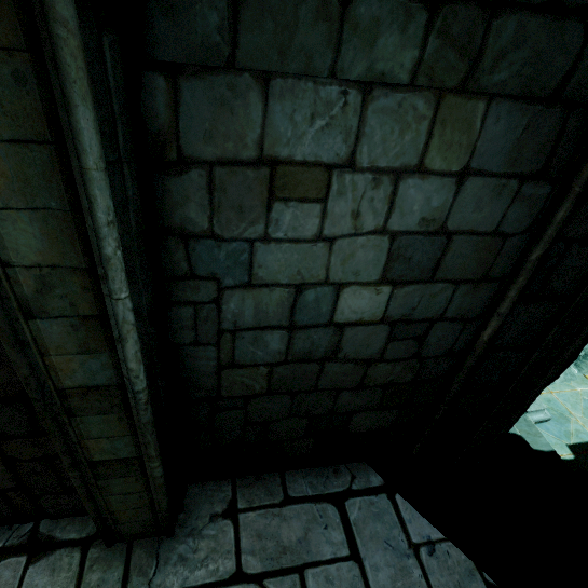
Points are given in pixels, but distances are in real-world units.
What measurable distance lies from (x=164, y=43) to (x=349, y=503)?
3512 mm

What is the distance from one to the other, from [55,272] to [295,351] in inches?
57.6

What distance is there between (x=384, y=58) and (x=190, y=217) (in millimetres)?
1055

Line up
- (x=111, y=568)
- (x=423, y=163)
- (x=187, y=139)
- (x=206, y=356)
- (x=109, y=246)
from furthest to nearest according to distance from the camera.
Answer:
1. (x=111, y=568)
2. (x=206, y=356)
3. (x=423, y=163)
4. (x=187, y=139)
5. (x=109, y=246)

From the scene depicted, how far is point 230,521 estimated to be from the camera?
114 inches

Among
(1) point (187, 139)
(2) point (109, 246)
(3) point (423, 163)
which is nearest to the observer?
(2) point (109, 246)

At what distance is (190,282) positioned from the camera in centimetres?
181

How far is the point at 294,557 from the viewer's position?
277 cm

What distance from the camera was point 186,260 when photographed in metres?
1.73

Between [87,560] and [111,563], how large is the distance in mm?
178

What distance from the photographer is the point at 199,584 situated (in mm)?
2558

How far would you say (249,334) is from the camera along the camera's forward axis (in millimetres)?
2124

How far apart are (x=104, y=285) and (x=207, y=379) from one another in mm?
1172

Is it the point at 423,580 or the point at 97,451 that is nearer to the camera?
the point at 97,451

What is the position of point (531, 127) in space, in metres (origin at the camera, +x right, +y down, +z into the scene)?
(1.13, -0.80, 1.69)

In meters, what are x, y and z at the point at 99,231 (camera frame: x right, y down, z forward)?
(-0.67, -0.22, 1.15)

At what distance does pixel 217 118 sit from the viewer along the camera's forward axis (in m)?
1.36

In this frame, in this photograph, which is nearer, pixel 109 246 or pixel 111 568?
pixel 109 246

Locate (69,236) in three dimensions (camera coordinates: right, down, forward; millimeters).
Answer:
(-784, -201, 1157)

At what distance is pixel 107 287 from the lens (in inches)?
51.4

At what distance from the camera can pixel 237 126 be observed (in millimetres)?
1397

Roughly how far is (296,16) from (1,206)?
3.97 ft

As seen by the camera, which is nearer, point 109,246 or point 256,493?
point 109,246
